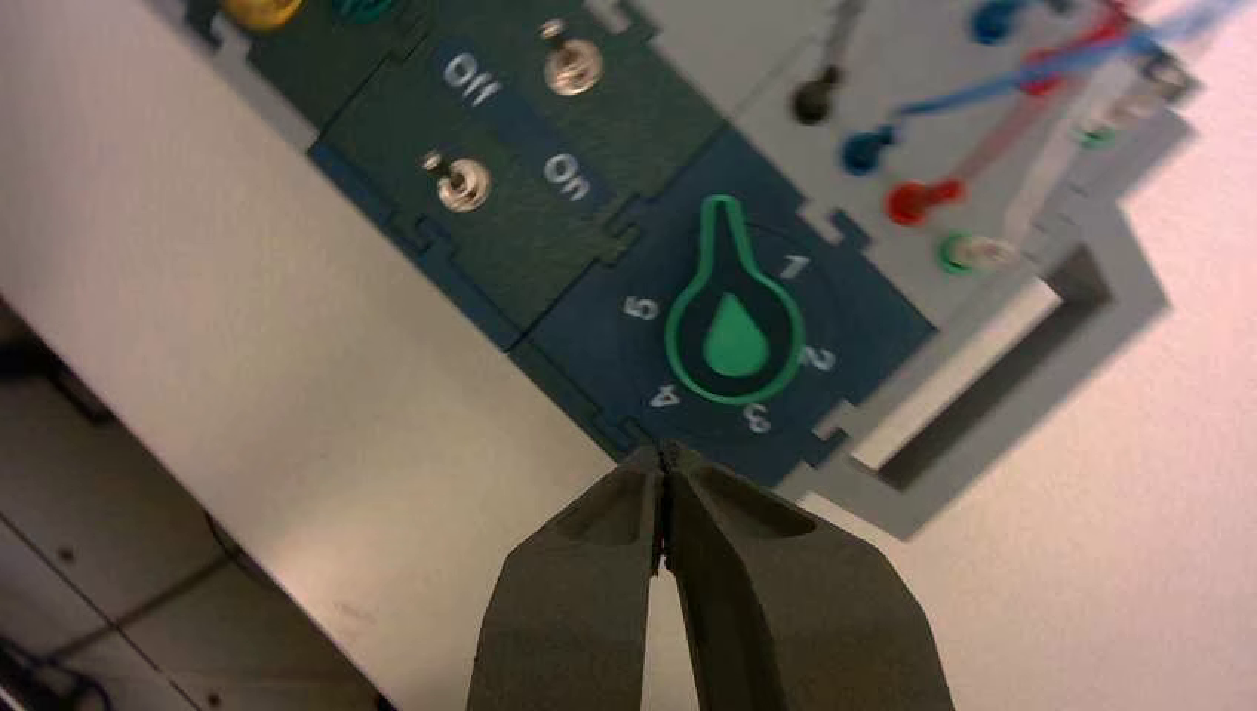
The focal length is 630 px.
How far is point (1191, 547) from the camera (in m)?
0.297
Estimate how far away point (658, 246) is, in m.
0.214
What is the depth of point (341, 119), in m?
0.218
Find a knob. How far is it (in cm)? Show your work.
Position in the image: (733, 314)
Endpoints: (685, 287), (802, 324)
Size in pixels = √((802 - 685)² + (324 - 287)²) = 123 px
Physical size ≈ 3.8 cm
Distance = focal length · physical size / size in pixels = 630 · 3.8 / 123 = 19.5 cm
